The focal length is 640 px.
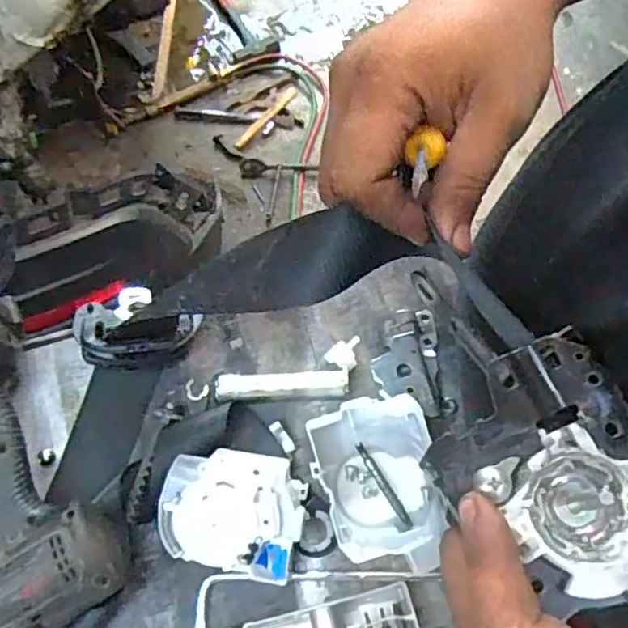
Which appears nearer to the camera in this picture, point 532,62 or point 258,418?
point 532,62

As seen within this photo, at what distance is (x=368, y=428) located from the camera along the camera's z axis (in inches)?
17.98

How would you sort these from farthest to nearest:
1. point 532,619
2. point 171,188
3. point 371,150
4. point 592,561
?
point 171,188 > point 371,150 > point 592,561 > point 532,619

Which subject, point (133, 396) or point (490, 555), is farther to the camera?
point (133, 396)

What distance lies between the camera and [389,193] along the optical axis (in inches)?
10.68

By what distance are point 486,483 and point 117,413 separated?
32.3cm

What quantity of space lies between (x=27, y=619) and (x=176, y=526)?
0.320ft

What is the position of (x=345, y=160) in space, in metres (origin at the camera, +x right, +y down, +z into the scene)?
(0.013, -0.064, 0.266)

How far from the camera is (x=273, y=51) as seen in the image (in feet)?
5.435

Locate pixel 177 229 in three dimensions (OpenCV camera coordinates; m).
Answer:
(-0.233, -0.145, 1.096)

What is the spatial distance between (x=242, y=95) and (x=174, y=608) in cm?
141.3

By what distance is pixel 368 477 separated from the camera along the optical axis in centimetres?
44.7

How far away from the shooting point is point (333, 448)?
457 mm

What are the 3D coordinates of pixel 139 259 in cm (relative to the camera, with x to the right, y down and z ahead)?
(-29.1, -9.1, 106.7)

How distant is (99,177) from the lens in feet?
5.132

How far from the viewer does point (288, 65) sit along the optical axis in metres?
1.653

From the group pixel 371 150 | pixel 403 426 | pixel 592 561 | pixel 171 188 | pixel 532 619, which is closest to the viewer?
pixel 532 619

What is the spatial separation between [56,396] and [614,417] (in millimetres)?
385

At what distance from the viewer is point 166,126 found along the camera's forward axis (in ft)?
5.246

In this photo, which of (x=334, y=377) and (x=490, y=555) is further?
(x=334, y=377)

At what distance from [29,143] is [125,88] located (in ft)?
2.376

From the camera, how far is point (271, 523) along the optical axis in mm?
411

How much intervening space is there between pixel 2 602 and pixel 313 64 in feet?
5.044
